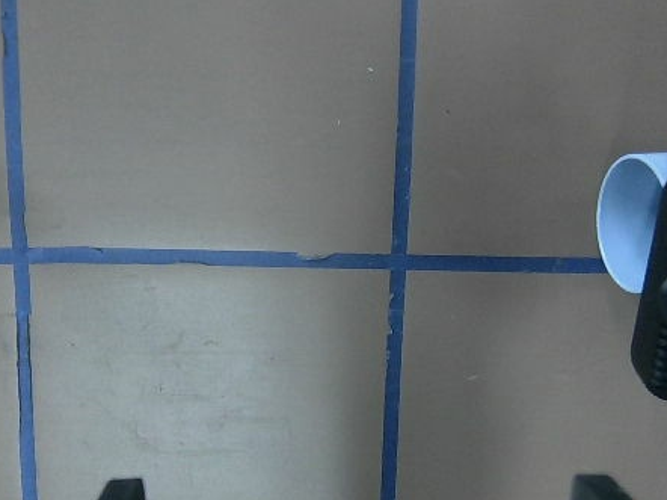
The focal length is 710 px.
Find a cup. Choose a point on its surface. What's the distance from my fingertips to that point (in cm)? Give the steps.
Where the fingertips would meet: pixel (357, 492), depth ~ 15.9 cm
Cup: pixel (631, 191), depth ~ 41.7 cm
Forward = object depth - fingertip depth = 41.7 - 15.9 = 25.8 cm
Right of the fingertips ~ 18.1 cm
Down from the fingertips ~ -11.5 cm
Distance = sqrt(forward**2 + right**2 + down**2) = sqrt(25.8**2 + 18.1**2 + (-11.5)**2) = 33.5 cm
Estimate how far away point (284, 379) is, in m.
0.456
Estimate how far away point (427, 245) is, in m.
0.441
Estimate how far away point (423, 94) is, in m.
0.426
